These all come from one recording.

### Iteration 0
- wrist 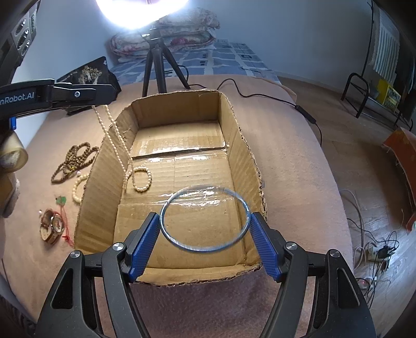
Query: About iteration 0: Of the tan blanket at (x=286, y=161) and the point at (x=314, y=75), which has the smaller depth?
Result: The tan blanket at (x=286, y=161) is closer to the camera.
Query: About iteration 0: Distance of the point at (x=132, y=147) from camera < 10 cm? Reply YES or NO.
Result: NO

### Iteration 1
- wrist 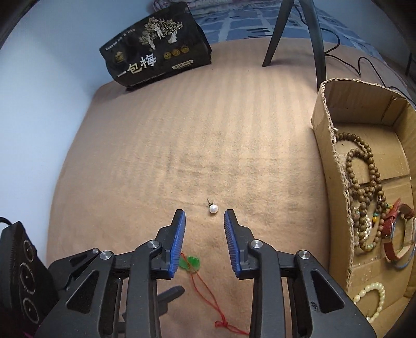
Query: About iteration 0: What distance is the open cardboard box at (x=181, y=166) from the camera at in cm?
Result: It's 22.4 cm away.
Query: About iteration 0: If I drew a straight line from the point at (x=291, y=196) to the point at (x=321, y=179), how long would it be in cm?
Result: They're about 7.6 cm apart.
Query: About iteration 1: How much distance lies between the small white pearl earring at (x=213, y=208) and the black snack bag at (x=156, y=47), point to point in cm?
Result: About 32.5 cm, straight-line.
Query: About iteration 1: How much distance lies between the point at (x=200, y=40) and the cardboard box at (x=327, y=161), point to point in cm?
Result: Straight line: 29.5 cm.
